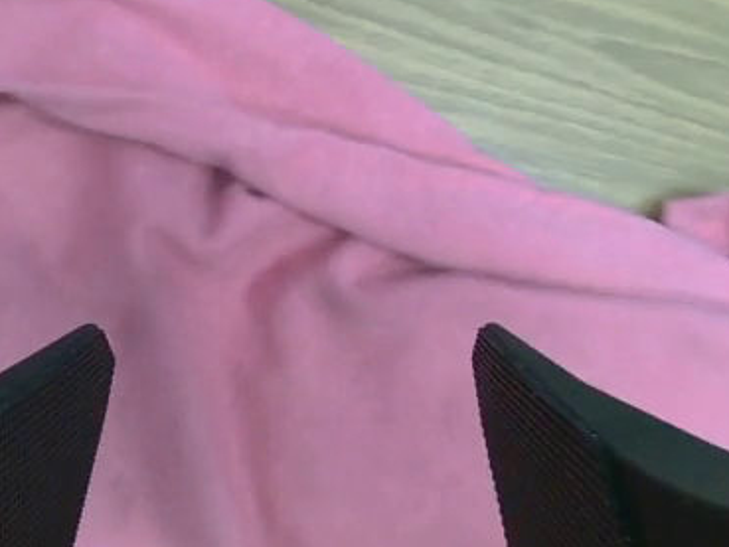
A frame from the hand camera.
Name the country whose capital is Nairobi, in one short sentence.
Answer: Nairobi is the capital of Kenya.
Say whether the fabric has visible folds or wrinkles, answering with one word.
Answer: Yes
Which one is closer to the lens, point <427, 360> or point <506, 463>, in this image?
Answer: Point <506, 463>.
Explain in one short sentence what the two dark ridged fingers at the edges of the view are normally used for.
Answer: They are used to grip and hold objects.
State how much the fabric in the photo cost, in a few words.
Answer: Can't tell from the photo.
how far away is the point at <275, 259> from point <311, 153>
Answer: 1.5 in.
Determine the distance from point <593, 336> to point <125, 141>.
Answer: 7.2 in.
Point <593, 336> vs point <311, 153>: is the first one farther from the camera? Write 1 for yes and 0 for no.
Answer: 1
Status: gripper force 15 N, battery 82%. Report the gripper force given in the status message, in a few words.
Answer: 15 N
